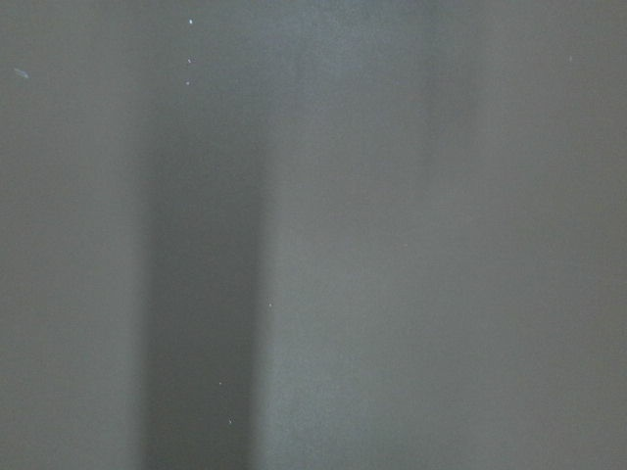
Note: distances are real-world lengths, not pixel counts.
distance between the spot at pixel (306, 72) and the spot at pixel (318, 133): 47 mm
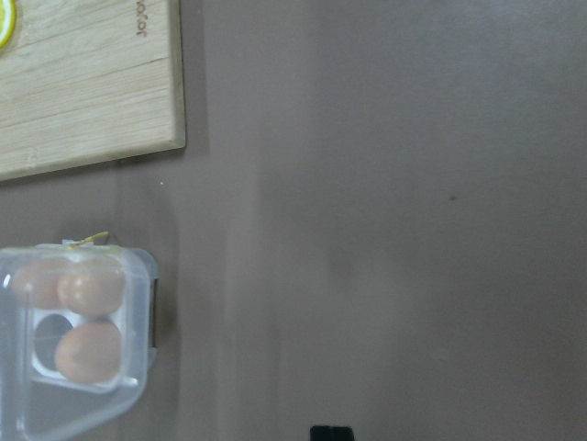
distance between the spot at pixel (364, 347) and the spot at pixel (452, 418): 64 mm
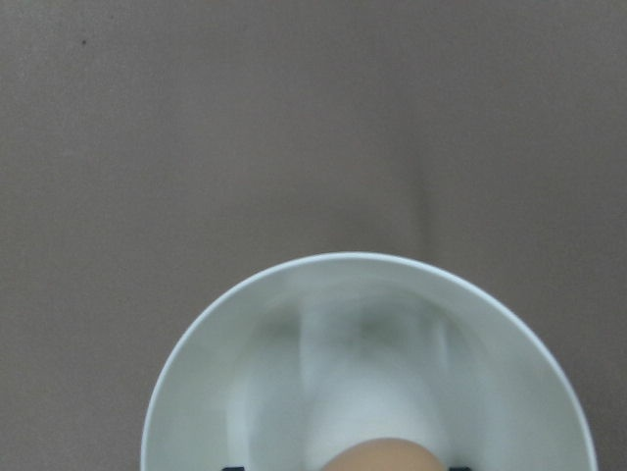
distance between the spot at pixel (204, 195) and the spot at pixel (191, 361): 61 mm
